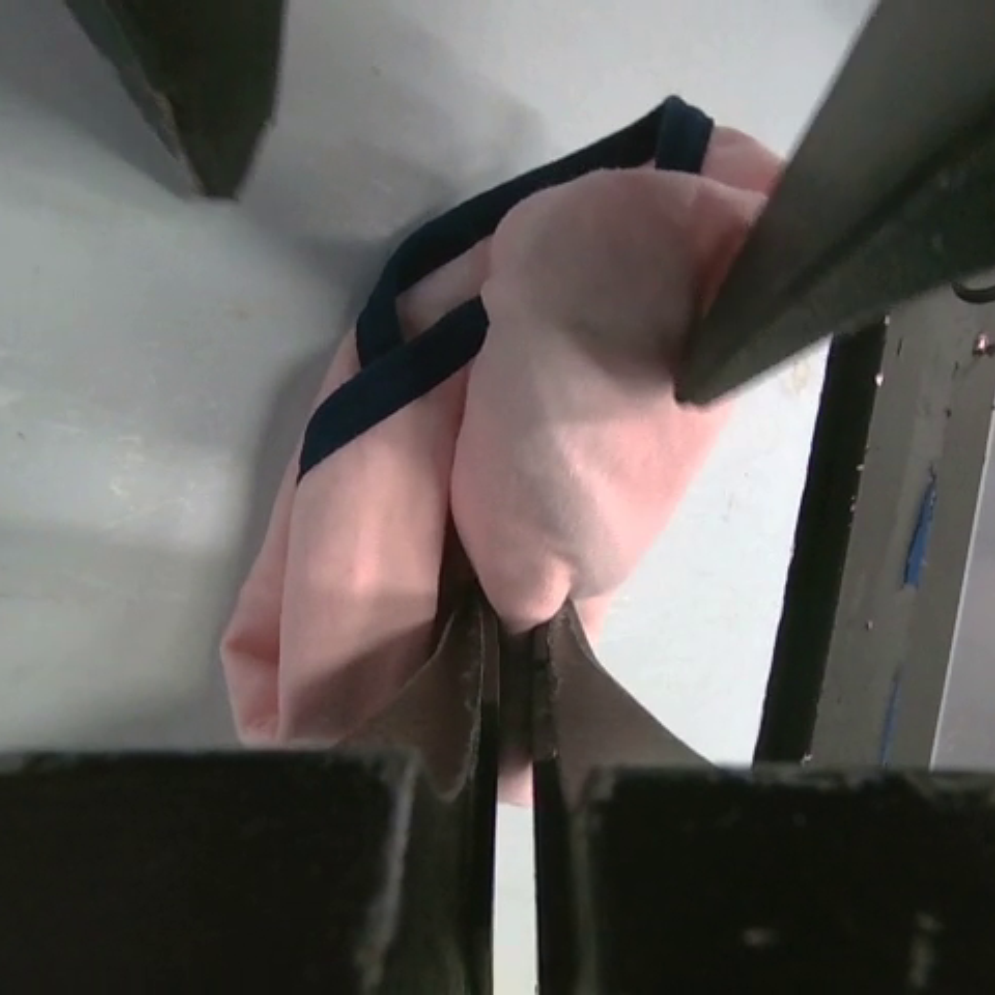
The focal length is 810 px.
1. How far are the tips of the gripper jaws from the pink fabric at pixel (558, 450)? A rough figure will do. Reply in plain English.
The separation between the fingertips and the pink fabric measures 4 centimetres.
